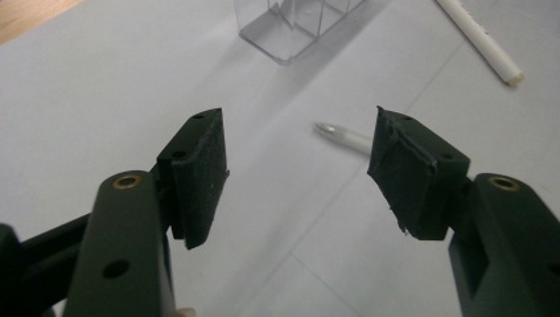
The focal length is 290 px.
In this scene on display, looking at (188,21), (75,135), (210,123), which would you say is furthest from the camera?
(188,21)

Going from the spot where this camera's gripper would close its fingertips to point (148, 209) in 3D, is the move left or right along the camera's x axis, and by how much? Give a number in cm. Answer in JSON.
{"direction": "left", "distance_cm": 3.6}

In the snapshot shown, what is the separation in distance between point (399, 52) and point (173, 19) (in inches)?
8.06

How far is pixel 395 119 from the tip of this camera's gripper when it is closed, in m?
0.038

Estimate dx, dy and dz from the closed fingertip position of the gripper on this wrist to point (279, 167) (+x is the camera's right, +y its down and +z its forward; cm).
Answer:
(-0.5, 1.0, 8.8)

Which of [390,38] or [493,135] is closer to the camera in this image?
[493,135]

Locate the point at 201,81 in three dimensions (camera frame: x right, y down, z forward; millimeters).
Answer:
(-63, -62, 230)

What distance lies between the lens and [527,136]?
20.8cm

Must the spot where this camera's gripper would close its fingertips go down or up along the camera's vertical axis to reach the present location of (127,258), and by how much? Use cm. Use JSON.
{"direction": "down", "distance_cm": 2.4}

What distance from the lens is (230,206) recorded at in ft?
0.602

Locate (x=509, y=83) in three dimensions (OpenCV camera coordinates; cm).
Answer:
(18.2, -6.0, 22.6)

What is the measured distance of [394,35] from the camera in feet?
0.831

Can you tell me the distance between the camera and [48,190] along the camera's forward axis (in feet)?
0.615

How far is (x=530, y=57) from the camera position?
24.2cm

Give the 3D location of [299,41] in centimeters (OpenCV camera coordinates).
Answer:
(1.6, -10.2, 24.8)

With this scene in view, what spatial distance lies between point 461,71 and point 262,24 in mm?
175

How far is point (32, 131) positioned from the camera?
0.208 metres

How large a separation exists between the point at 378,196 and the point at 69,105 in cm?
23.8

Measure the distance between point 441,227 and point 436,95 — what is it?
17.1 centimetres

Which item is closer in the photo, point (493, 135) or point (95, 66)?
point (493, 135)

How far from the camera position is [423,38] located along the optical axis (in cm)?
25.2

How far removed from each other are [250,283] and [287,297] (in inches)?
0.88

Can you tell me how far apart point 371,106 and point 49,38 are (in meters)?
0.283

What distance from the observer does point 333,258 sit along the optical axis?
17.0 cm

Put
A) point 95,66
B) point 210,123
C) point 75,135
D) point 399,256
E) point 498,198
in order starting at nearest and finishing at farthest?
1. point 498,198
2. point 210,123
3. point 399,256
4. point 75,135
5. point 95,66

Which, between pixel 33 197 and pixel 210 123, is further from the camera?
pixel 33 197

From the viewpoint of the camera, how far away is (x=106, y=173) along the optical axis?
19.3 cm
